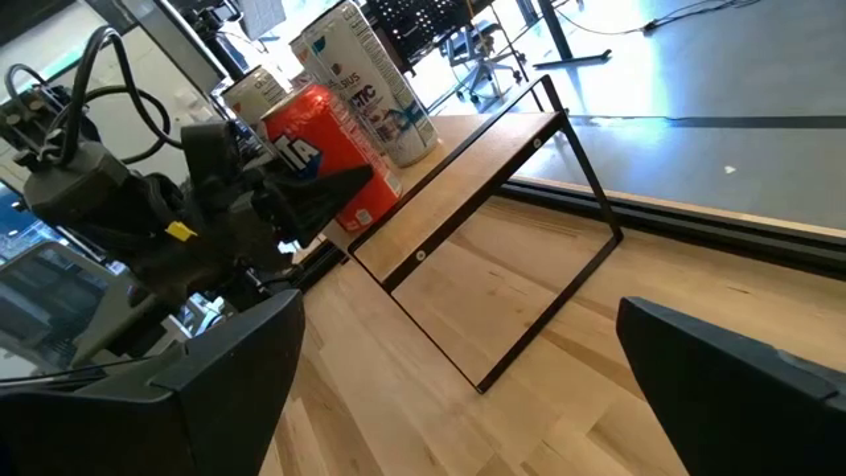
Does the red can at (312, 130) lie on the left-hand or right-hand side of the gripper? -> Left
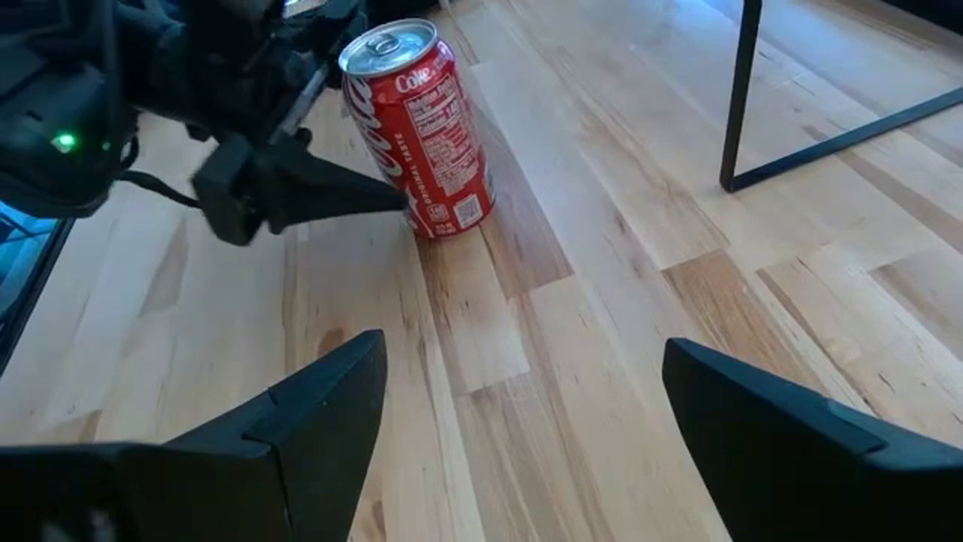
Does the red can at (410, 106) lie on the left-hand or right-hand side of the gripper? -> Left
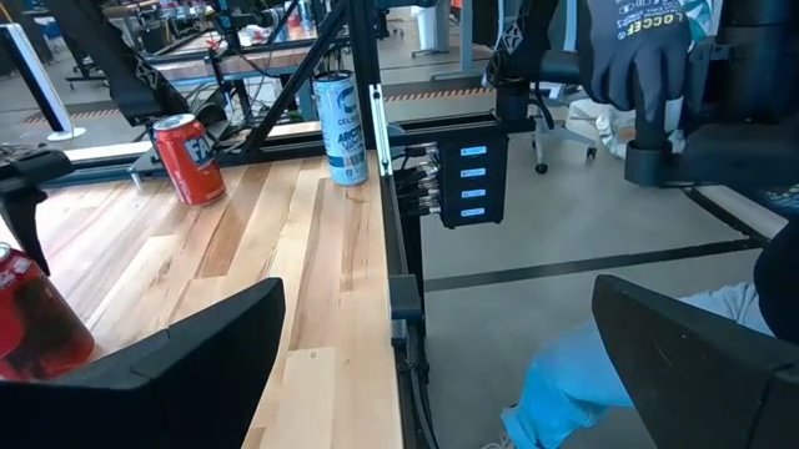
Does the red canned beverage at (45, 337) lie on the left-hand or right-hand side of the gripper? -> Left
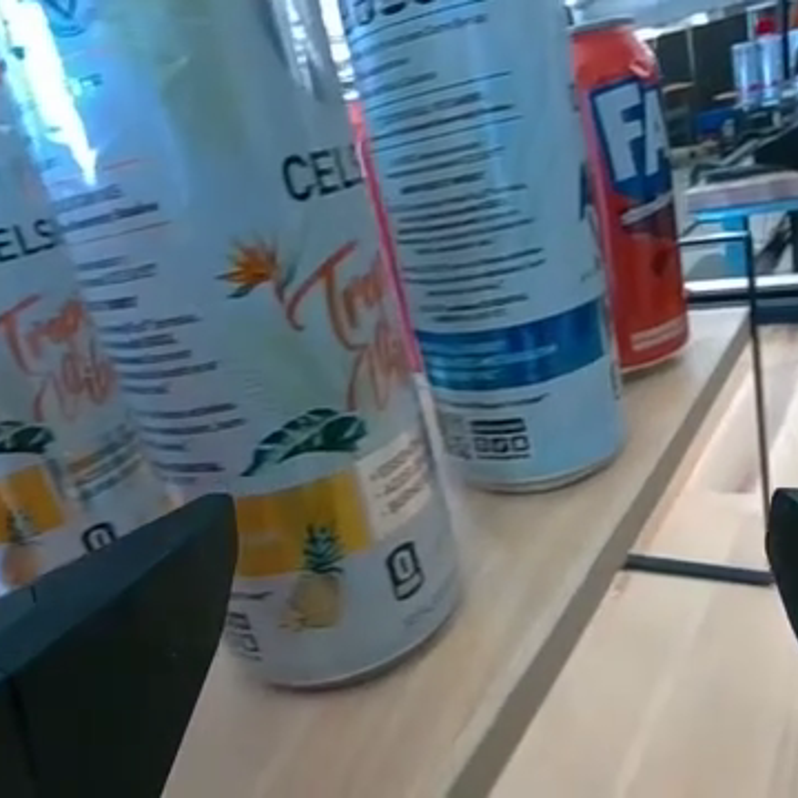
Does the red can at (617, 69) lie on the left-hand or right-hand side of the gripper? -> Right
